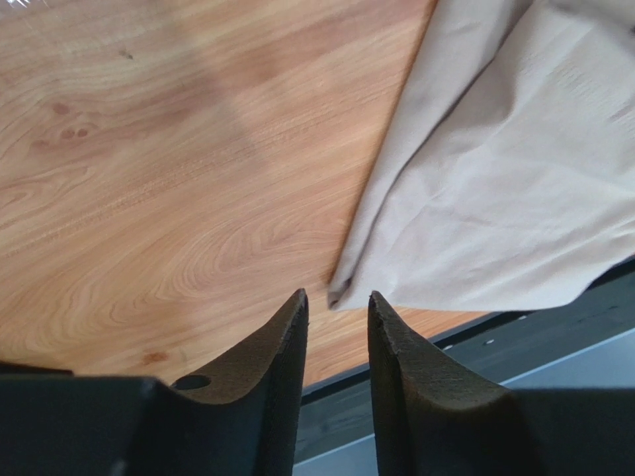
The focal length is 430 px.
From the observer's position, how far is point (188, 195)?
0.682 feet

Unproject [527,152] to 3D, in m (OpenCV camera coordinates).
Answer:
(0.103, -0.042, 0.206)

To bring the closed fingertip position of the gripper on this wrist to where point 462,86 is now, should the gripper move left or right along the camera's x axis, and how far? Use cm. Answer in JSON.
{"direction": "right", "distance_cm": 5.7}

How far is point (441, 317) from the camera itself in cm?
34.0

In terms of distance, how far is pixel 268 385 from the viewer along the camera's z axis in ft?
0.234

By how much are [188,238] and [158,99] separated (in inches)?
3.01

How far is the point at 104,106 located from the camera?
0.561 feet

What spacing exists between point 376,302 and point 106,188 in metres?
0.136

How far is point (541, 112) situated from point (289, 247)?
5.69 inches

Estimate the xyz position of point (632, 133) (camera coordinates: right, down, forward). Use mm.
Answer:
(145, -48, 189)

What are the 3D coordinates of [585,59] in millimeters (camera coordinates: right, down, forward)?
(107, -72, 166)

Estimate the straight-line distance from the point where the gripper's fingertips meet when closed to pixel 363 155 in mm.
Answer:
91

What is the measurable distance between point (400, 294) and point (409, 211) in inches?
2.84

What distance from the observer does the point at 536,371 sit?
1.491 feet

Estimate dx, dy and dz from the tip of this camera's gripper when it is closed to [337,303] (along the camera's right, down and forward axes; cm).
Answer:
(0.6, 2.1, 12.2)

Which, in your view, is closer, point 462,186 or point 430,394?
point 430,394

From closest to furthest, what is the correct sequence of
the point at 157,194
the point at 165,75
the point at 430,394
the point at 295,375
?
the point at 430,394 → the point at 295,375 → the point at 165,75 → the point at 157,194

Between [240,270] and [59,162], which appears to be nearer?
[59,162]

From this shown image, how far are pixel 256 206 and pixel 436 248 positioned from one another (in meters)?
0.111

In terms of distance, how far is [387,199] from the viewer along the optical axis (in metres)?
0.226

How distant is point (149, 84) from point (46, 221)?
8.5cm

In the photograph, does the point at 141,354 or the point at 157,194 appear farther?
the point at 141,354

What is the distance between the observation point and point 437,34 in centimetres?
17.2

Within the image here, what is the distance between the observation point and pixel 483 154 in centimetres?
20.8

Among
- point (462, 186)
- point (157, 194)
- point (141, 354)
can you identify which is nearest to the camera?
point (157, 194)

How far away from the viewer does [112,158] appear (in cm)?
18.7

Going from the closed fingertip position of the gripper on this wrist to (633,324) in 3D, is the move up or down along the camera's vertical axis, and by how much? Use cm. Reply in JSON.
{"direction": "down", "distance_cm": 7.1}
